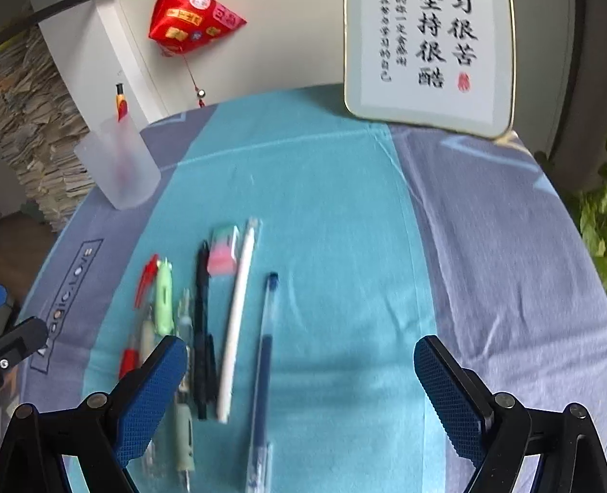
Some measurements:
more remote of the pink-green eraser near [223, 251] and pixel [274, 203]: Pixel [274, 203].
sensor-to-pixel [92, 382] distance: 6.6in.
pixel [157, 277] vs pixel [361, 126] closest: Pixel [157, 277].
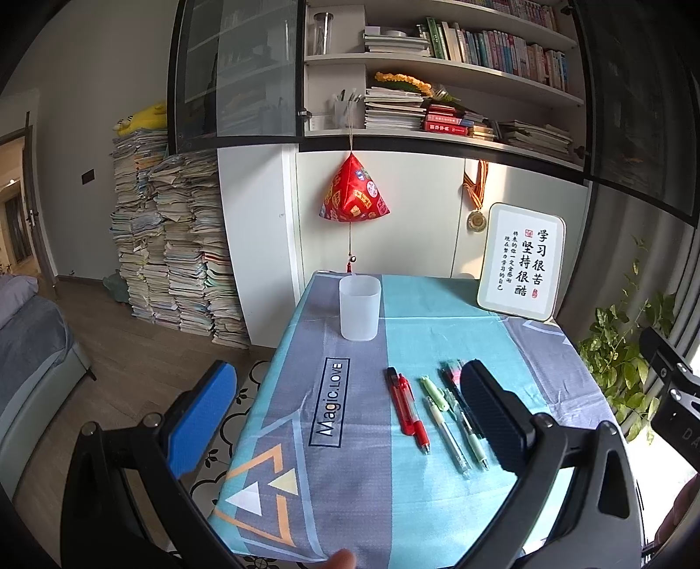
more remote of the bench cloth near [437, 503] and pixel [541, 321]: Pixel [541, 321].
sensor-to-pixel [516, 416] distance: 2.6in.
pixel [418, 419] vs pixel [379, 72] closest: Pixel [418, 419].
